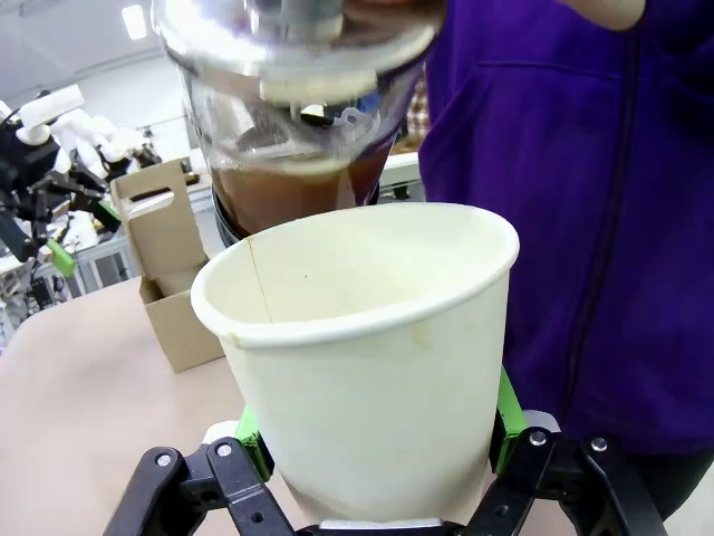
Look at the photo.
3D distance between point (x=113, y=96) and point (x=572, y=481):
254 inches
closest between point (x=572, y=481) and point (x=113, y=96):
point (x=572, y=481)
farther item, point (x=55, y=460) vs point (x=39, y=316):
point (x=39, y=316)
